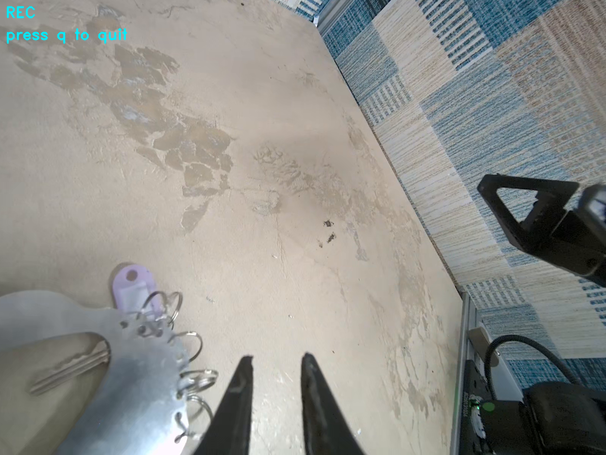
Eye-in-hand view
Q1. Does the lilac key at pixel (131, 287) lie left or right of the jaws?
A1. Left!

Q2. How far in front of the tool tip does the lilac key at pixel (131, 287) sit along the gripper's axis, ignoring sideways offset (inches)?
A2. Roughly 2.3 inches.

